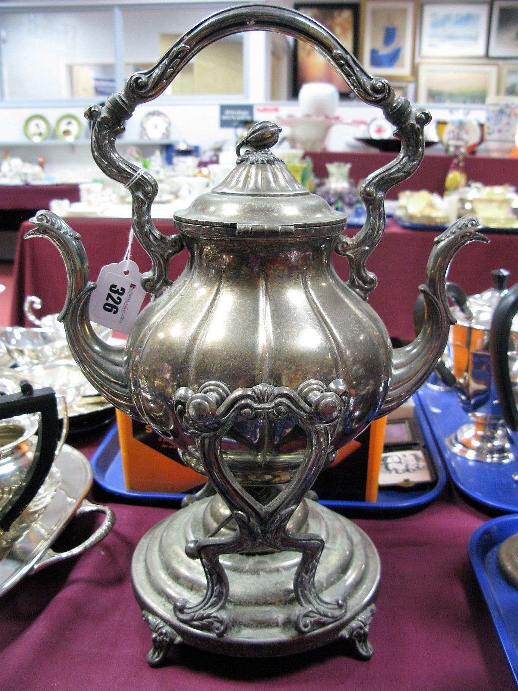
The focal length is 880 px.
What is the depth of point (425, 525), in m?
0.699
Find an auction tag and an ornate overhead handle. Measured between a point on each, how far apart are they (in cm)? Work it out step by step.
Auction tag: pixel (117, 296), depth ≈ 62.8 cm
Ornate overhead handle: pixel (184, 55), depth ≈ 52.6 cm
Offset in the image plane ≈ 15.0 cm
Depth offset = 62.8 - 52.6 = 10.2 cm
Straight-line distance = √(offset in the image plane² + depth offset²) = √(15.0² + 10.2²) = 18.1 cm
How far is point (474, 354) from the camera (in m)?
0.811
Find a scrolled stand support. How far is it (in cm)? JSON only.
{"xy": [262, 535], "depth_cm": 50.5}
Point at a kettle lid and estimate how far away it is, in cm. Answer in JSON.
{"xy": [261, 197], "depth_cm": 53.1}
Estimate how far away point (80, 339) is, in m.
0.578
